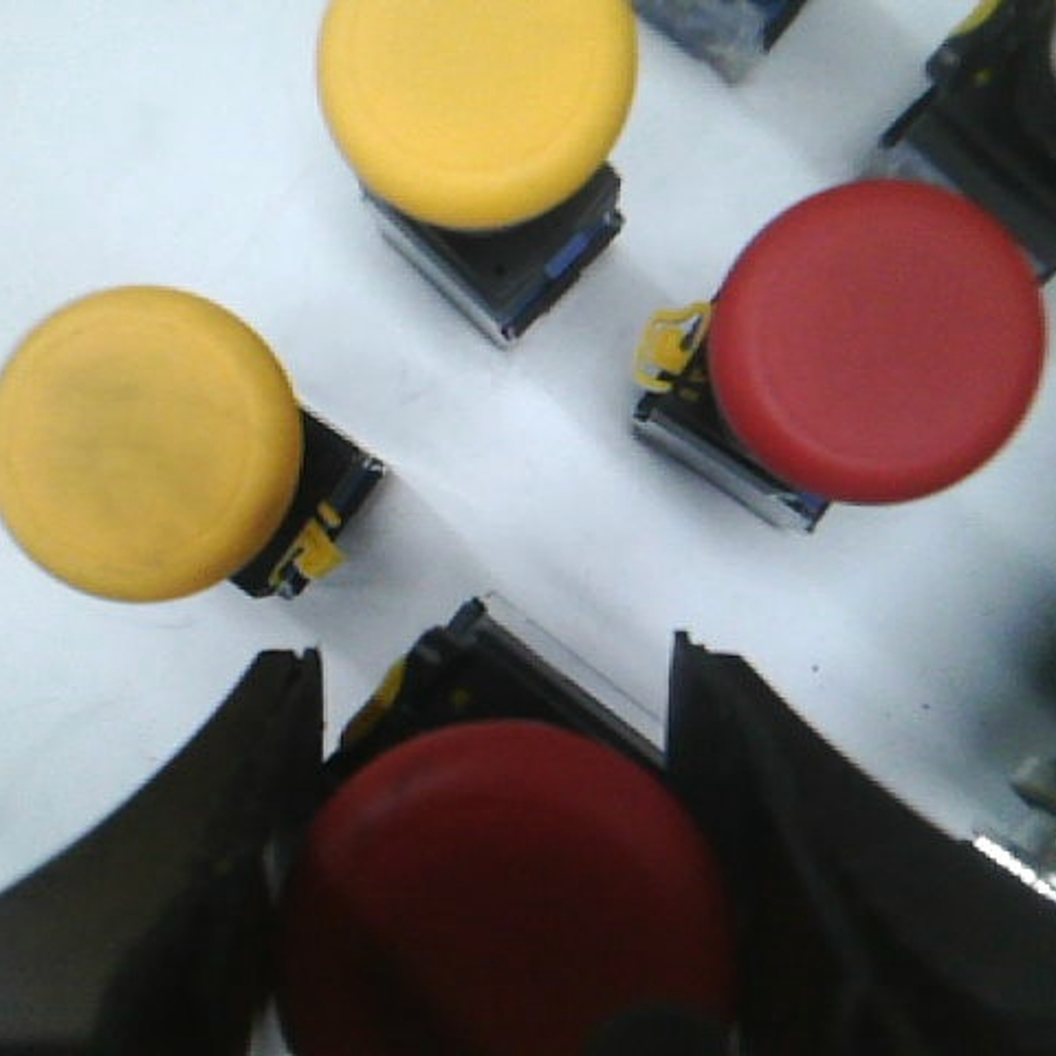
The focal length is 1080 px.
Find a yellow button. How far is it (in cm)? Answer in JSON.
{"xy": [146, 441], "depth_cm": 12.8}
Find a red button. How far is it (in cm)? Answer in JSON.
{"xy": [878, 317], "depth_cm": 12.5}
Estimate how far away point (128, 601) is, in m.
0.131
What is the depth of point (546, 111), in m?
0.127
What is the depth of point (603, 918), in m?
0.094
